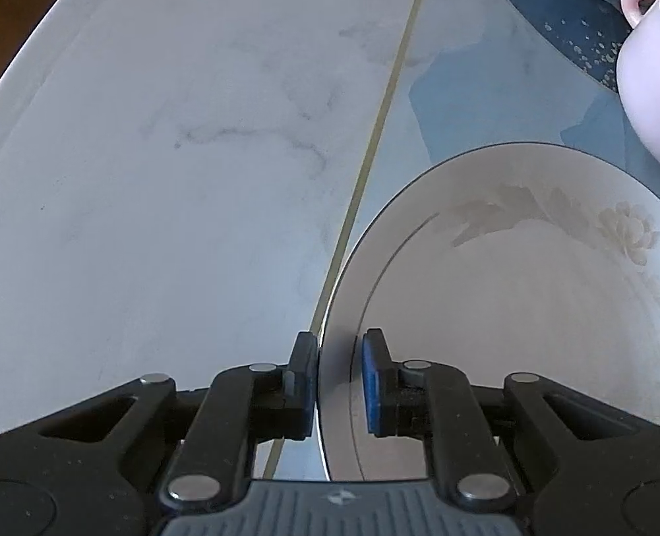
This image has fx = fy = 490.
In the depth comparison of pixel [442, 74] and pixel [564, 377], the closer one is pixel [564, 377].
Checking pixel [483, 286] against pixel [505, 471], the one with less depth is pixel [505, 471].
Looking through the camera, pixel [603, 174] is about 19.4 centimetres away.
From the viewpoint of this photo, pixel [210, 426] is 7.8 centimetres away.
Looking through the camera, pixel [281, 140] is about 21.4 centimetres away.
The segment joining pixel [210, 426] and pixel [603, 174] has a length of 19.6 centimetres.
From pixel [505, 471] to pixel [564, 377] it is 15.0 centimetres.
